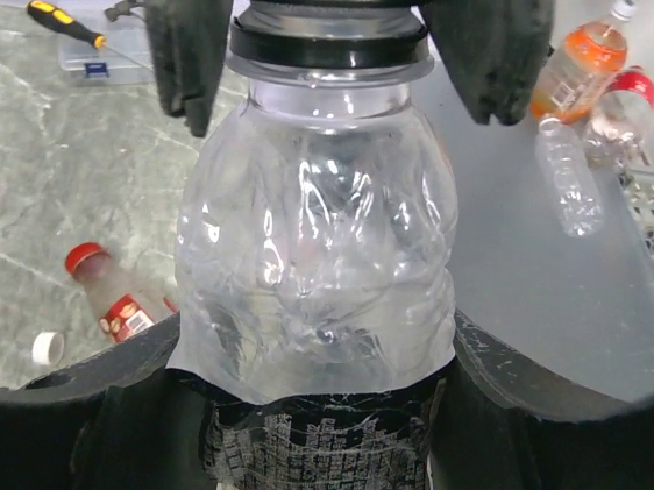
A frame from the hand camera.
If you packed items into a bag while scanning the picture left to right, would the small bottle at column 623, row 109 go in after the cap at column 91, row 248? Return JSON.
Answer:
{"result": "yes"}
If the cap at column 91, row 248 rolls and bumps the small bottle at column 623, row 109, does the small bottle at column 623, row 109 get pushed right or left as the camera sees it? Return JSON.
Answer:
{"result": "right"}
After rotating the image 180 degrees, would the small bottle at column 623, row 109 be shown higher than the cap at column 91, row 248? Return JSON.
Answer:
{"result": "no"}
